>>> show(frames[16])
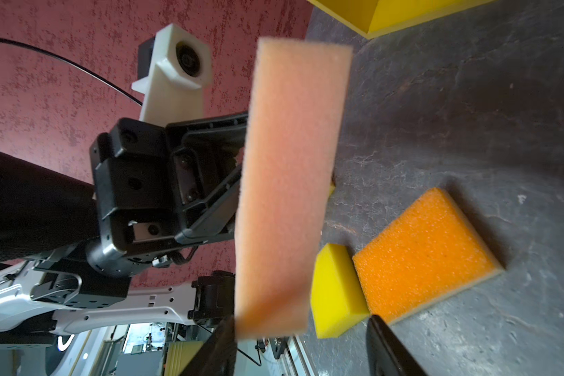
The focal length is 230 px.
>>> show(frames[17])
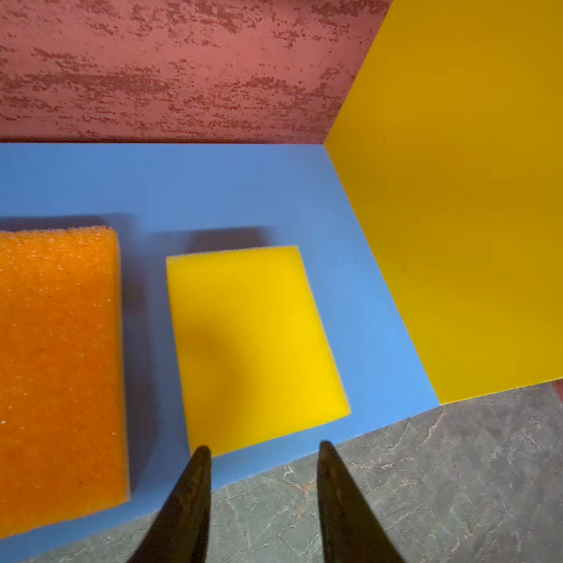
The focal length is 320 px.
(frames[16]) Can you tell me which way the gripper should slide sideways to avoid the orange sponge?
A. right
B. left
B
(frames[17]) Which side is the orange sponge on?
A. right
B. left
B
